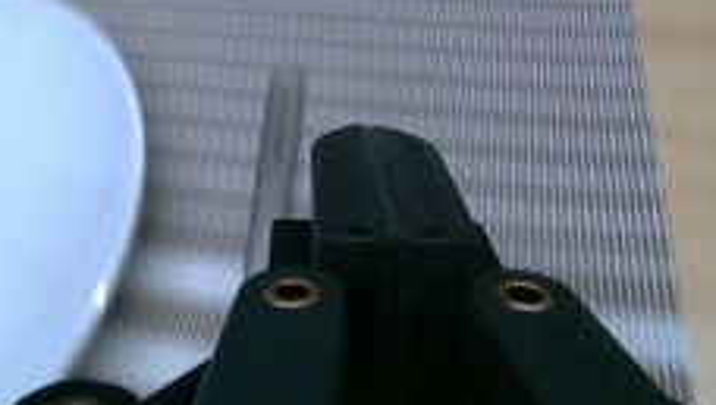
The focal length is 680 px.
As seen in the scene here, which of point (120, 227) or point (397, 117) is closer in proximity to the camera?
point (120, 227)

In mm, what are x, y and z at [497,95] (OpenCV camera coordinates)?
(40, -31, 201)

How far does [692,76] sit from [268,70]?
0.413 feet

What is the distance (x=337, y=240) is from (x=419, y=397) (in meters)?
0.021

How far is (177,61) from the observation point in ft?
0.700

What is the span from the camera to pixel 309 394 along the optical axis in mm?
60

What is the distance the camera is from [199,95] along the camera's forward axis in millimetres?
204

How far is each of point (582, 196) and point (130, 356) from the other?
11.8 centimetres

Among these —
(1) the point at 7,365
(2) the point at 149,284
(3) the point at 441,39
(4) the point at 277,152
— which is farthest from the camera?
(3) the point at 441,39

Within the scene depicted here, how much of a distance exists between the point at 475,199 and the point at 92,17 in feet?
0.483

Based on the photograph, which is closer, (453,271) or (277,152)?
(453,271)

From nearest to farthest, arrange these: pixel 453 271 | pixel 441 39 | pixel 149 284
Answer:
1. pixel 453 271
2. pixel 149 284
3. pixel 441 39

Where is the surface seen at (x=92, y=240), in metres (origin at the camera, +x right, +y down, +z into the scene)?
(-0.063, 0.009, 0.159)

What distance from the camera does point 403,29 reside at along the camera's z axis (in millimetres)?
219

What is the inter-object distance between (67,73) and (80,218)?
0.173ft

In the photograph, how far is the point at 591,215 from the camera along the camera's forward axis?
17.6cm

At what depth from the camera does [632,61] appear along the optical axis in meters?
0.208

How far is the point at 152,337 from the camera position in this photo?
160 mm

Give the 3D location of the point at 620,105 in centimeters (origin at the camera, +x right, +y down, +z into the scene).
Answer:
(7.4, -2.8, 19.7)

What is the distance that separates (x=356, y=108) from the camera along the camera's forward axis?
0.200 m

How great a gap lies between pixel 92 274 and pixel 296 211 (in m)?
0.054

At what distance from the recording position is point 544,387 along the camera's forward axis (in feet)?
0.202

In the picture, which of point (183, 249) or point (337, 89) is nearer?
point (183, 249)
